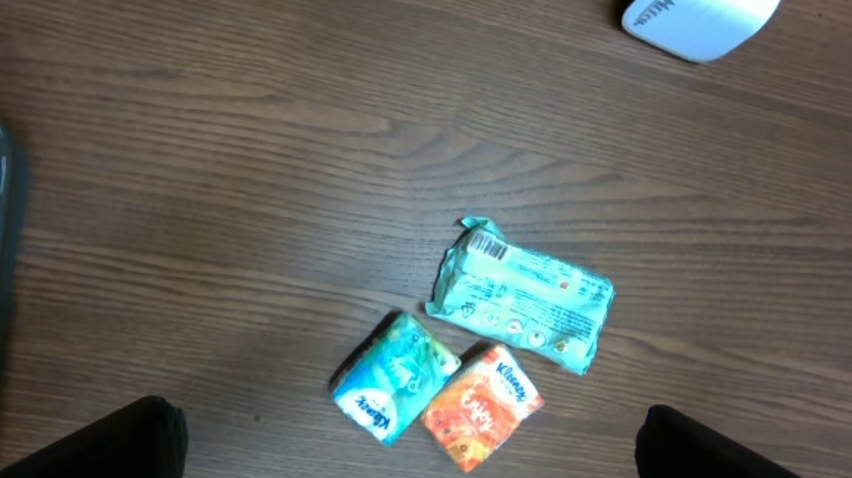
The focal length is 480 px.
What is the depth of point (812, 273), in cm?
40.2
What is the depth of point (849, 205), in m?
0.410
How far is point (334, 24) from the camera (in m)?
0.337
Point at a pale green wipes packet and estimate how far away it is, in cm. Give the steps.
Position in the image: (514, 294)
Endpoints: (444, 261), (602, 324)
Size in pixels = √((602 - 444)² + (324 - 261)²) = 170 px
True size ≈ 11.8 cm
Distance from the camera = focal length · true size / size in pixels = 480 · 11.8 / 170 = 33.3 cm
